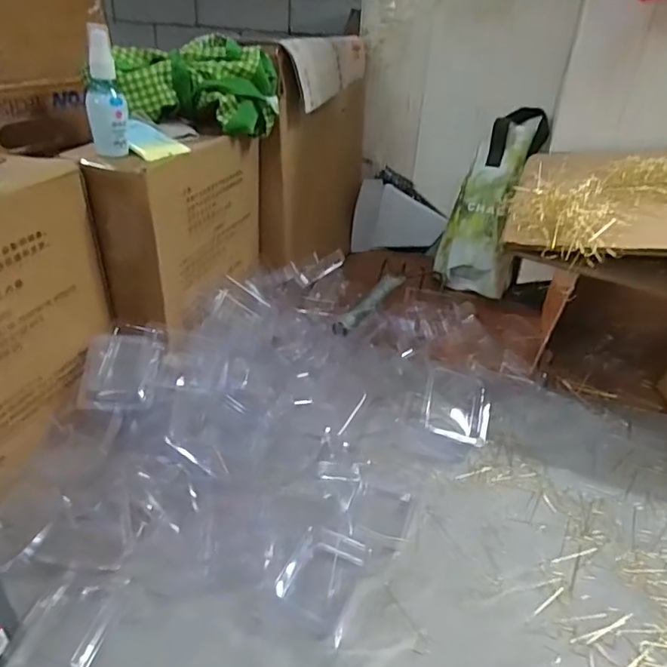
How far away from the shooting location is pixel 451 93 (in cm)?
98.7

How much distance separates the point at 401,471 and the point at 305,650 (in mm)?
203

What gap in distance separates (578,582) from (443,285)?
0.579 m

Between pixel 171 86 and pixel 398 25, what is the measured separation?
19.75 inches

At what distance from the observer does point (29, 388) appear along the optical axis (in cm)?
52.7

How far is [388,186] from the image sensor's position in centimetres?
105.1

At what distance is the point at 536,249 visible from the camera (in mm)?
570

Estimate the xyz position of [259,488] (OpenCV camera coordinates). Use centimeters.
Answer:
(-7.3, 15.2, 52.3)

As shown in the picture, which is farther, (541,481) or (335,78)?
(335,78)

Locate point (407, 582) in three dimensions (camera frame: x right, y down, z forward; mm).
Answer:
(64, 215, 461)

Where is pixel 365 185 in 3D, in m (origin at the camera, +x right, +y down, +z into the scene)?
(0.063, -0.292, 1.051)

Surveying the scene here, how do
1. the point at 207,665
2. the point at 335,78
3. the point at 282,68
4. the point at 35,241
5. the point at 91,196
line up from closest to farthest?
the point at 207,665
the point at 35,241
the point at 91,196
the point at 282,68
the point at 335,78

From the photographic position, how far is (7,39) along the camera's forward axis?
0.630 meters

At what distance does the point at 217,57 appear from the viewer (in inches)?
26.43

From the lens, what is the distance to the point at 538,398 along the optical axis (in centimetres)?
69.1

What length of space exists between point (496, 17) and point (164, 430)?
2.760 feet

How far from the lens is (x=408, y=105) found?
103.0cm

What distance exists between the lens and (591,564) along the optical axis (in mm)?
488

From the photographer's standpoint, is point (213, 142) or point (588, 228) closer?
point (588, 228)

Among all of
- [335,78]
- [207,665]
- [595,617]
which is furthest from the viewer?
[335,78]

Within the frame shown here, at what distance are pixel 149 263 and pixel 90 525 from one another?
27.2 cm

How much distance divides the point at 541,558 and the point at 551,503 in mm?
72

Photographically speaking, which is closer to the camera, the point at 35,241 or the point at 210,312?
the point at 35,241
